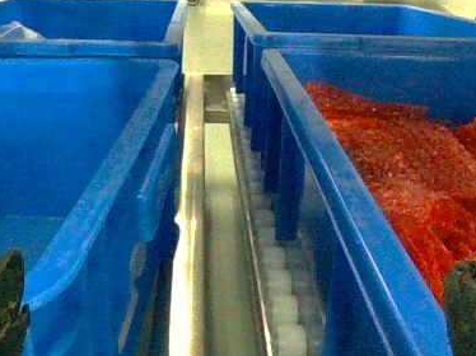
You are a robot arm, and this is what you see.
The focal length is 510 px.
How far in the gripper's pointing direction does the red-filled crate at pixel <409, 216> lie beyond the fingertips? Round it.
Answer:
approx. 8 inches
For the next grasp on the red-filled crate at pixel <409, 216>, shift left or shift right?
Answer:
right
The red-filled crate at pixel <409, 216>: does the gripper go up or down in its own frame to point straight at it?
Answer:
down
